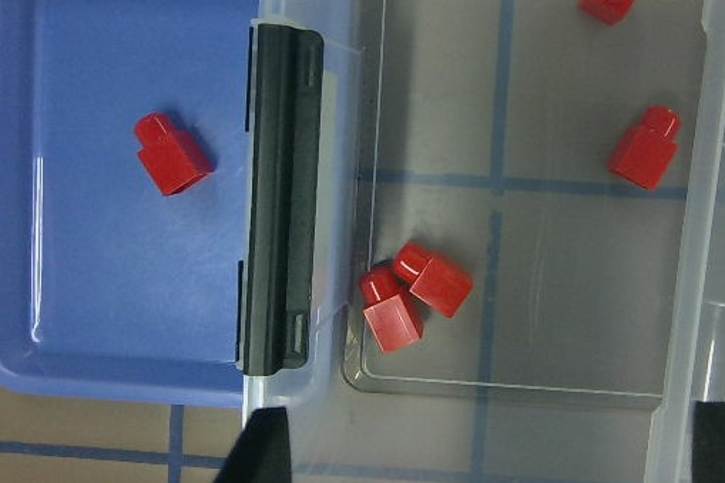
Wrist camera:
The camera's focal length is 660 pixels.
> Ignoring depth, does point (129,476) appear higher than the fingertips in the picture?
No.
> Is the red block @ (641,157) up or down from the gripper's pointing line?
Up.
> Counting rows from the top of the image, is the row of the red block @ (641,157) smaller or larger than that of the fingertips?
Smaller.
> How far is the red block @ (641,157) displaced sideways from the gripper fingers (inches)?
Right: 4.9 in.
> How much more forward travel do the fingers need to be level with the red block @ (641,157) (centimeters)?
29.6 cm.
